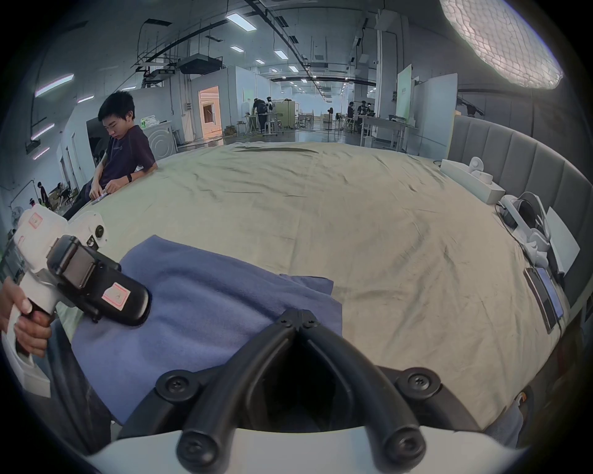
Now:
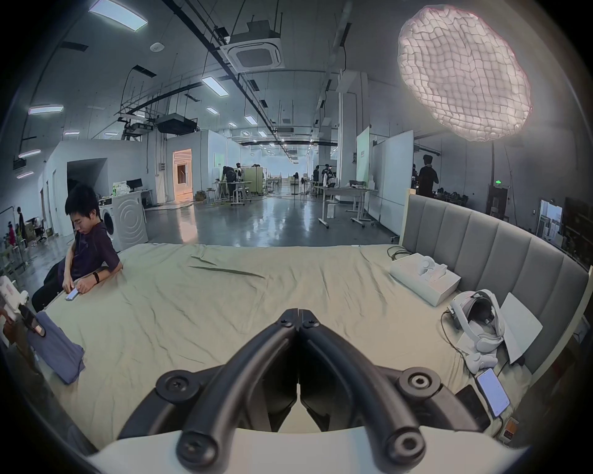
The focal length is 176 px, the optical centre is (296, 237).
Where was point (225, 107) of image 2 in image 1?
[251, 44]
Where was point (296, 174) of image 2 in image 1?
[330, 109]
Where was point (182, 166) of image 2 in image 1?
[209, 106]
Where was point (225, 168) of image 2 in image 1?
[256, 100]
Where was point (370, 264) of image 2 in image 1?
[420, 162]
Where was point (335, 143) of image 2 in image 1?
[373, 83]
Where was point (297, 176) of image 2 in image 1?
[331, 111]
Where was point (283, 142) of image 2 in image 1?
[315, 78]
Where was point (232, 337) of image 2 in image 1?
[293, 177]
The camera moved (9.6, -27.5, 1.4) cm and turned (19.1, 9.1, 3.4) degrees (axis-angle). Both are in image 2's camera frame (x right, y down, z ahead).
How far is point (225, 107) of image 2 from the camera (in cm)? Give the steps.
In image 1: (251, 44)
Lens distortion: too large to triangulate
Depth: about 544.0 cm
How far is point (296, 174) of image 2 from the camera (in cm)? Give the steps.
In image 1: (330, 109)
Lens distortion: too large to triangulate
Depth: about 639.9 cm
